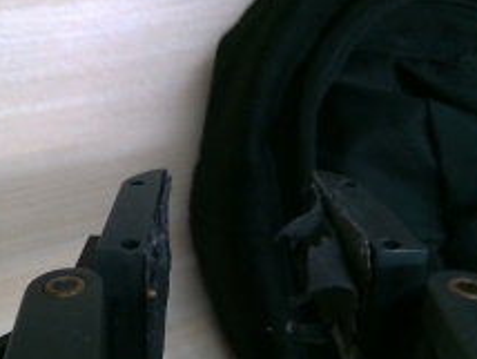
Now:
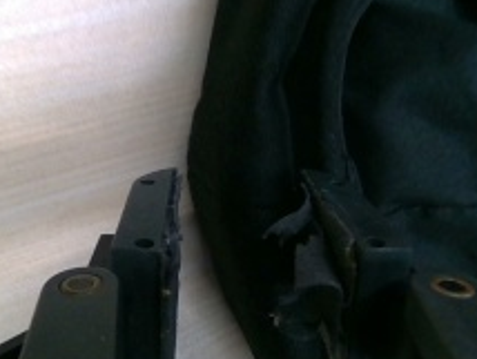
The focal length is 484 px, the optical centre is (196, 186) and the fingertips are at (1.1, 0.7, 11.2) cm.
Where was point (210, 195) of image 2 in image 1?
[212, 229]
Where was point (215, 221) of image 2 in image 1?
[216, 251]
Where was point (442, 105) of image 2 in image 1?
[395, 159]
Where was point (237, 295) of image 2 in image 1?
[235, 317]
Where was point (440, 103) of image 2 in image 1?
[393, 157]
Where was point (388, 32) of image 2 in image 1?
[348, 103]
